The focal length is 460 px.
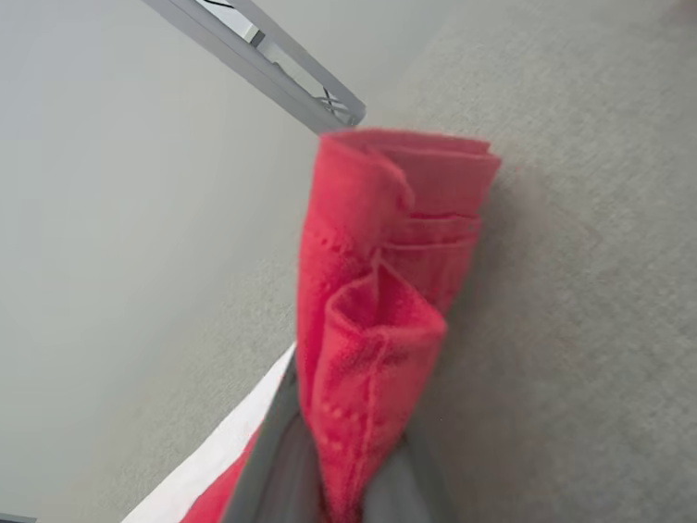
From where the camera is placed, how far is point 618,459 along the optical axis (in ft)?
0.33

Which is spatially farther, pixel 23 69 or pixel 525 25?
pixel 23 69

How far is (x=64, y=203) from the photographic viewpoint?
58.7 cm

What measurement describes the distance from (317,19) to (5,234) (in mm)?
489

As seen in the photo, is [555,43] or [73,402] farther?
[73,402]

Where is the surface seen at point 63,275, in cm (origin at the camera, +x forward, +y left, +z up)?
(63.9, 40.7, -2.0)

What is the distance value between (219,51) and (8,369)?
59.5cm

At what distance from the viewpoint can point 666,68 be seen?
0.440ft

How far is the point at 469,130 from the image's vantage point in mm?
197

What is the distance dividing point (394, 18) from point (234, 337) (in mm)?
455

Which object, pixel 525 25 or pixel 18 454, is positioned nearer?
pixel 525 25

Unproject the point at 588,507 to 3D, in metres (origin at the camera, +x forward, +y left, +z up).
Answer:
(0.101, -0.054, -0.055)

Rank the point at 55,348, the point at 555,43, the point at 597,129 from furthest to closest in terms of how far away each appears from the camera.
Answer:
1. the point at 55,348
2. the point at 555,43
3. the point at 597,129

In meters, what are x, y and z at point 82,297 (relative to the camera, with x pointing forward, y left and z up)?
(0.665, 0.394, -0.054)

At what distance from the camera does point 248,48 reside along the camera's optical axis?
1.794ft

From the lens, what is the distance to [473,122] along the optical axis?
19.8 centimetres

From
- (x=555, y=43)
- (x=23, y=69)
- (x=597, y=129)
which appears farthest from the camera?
(x=23, y=69)

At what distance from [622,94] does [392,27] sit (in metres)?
0.49

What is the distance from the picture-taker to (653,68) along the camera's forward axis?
0.14m

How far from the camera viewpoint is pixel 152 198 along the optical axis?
61.0 centimetres

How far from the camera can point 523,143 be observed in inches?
6.54

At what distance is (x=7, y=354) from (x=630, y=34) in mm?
847

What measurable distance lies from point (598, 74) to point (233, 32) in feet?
1.59
